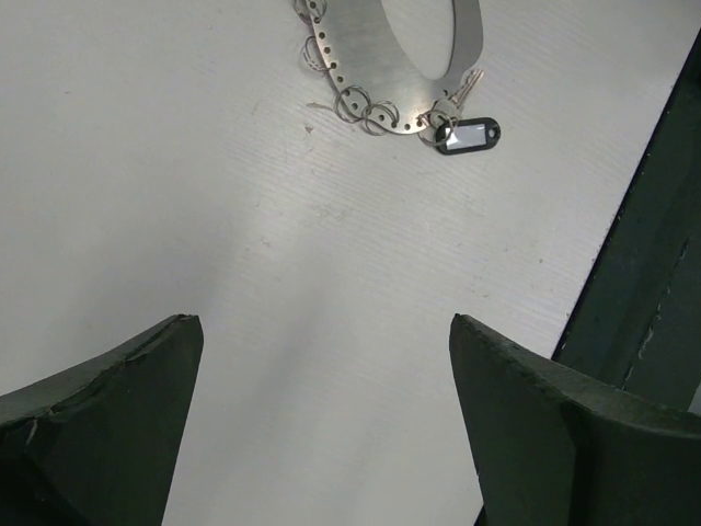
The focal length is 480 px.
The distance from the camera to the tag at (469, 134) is 33.2 cm.
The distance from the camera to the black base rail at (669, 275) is 38.0 cm.
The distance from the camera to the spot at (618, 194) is 36.3 cm.
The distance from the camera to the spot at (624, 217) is 36.9 cm.
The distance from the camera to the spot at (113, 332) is 29.2 cm.
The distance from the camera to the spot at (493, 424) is 11.1 cm.
